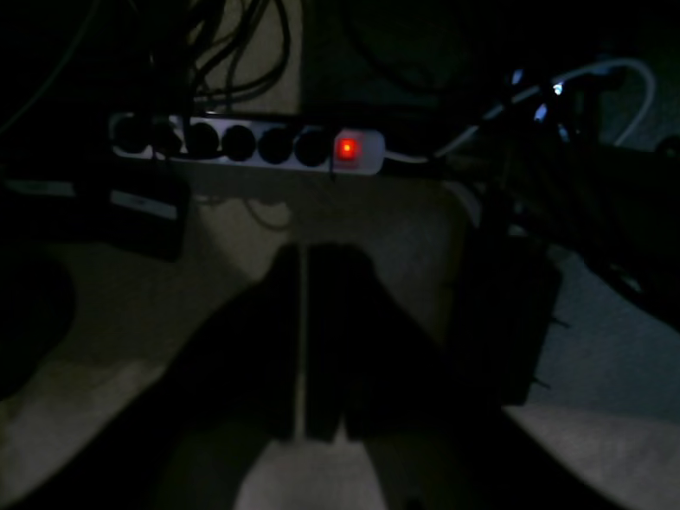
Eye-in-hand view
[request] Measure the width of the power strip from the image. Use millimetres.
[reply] From the image, the width of the power strip is estimated at 48 millimetres.
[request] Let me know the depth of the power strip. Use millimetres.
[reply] The z-distance from the camera to the power strip is 525 millimetres.
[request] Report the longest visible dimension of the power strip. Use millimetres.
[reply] Based on the photo, the length of the power strip is estimated at 312 millimetres.
